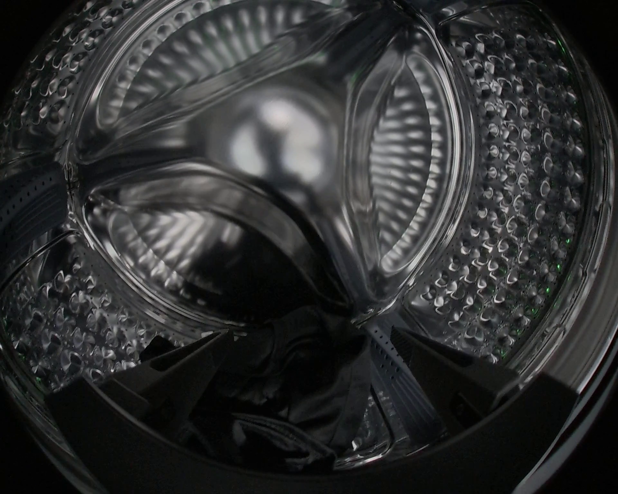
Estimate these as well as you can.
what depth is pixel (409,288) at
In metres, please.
0.22
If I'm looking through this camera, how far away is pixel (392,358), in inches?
6
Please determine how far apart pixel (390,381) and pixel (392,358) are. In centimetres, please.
3
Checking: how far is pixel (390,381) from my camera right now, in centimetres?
13
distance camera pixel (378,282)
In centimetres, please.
21
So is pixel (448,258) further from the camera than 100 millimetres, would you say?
yes
